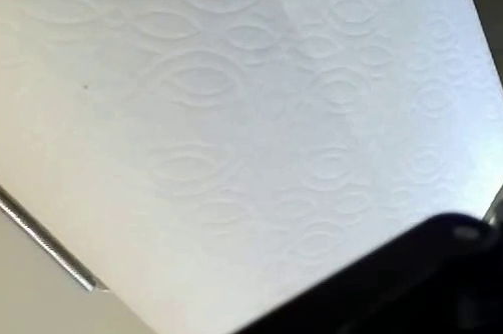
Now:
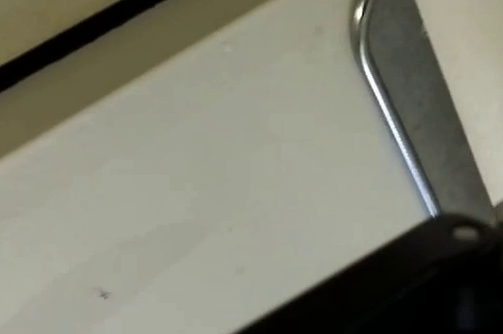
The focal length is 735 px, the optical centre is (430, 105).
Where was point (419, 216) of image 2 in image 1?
[18, 236]
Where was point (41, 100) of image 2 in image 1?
out of view
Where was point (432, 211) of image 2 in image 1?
[27, 229]
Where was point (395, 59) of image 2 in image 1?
out of view
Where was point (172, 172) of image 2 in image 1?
out of view
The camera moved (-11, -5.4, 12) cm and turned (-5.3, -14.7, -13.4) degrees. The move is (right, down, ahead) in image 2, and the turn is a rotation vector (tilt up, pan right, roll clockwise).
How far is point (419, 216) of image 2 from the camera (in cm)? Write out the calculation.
Same point in image 1: (18, 236)
Lens distortion: small
With the camera's turn undone = (18, 236) rotated by (5.3, 14.7, 13.4) degrees = (230, 90)
Parallax in x = 230 - 419 = -189 px
Pixels from centre = 230 - 430 = -200 px
Depth = (focal length · move right - pixels from centre · move ahead) / parallax = (735 · (-11) - (-200) · 12) / (-189) = (-8085 - (-2400)) / (-189) = -5685 / (-189) = 30.1 cm
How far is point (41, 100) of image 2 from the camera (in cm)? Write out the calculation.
Same point in image 1: out of view, so can't triangulate
Depth by eye ≈ 22.8 cm
